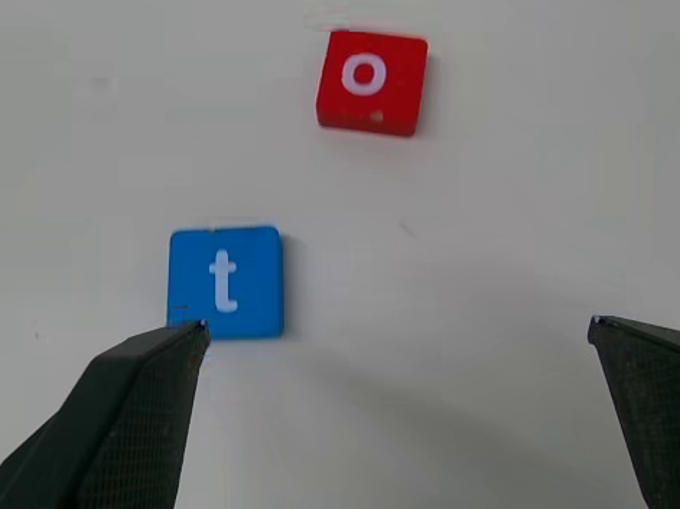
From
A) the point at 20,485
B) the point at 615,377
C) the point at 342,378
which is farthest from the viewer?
the point at 342,378

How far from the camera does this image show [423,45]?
0.172 metres

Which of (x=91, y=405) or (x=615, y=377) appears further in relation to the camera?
(x=615, y=377)

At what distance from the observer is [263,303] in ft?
0.489

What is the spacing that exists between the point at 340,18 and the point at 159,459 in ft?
0.494

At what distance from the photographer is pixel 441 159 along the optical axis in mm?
168

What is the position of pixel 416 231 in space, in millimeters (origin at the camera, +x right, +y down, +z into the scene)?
(22, -6, 162)

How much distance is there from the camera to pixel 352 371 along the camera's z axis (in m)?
0.148

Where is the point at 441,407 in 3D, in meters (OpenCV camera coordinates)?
(0.026, 0.039, 0.142)

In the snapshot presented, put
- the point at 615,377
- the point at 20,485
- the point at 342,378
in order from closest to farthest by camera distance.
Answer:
the point at 20,485, the point at 615,377, the point at 342,378

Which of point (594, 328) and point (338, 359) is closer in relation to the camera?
point (594, 328)

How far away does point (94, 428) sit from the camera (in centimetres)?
6.3

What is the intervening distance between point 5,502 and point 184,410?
0.035m

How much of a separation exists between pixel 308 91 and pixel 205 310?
0.247 feet

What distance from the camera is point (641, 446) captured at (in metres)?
0.086

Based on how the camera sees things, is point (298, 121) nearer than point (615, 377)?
No

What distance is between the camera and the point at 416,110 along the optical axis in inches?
6.53

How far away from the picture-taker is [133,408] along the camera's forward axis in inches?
2.68

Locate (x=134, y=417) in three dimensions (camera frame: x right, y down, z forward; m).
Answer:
(-0.025, 0.020, 0.068)

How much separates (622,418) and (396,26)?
0.136m

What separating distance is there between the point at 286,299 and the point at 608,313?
3.31 inches

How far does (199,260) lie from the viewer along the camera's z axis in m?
0.153
